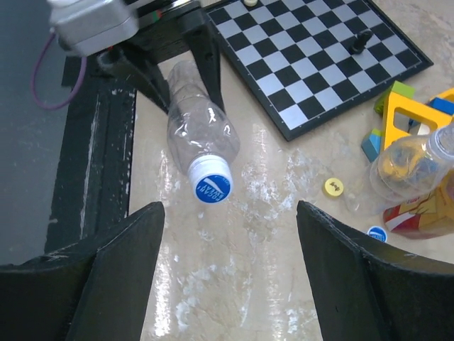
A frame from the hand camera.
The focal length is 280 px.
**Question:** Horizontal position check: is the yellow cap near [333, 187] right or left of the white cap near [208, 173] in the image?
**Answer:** right

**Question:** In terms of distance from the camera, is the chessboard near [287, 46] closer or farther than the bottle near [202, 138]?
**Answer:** farther

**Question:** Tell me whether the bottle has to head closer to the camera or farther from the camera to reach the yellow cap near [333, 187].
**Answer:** farther

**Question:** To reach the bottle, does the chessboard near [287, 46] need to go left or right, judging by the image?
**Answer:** left

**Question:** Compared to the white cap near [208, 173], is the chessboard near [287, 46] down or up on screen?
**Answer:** up

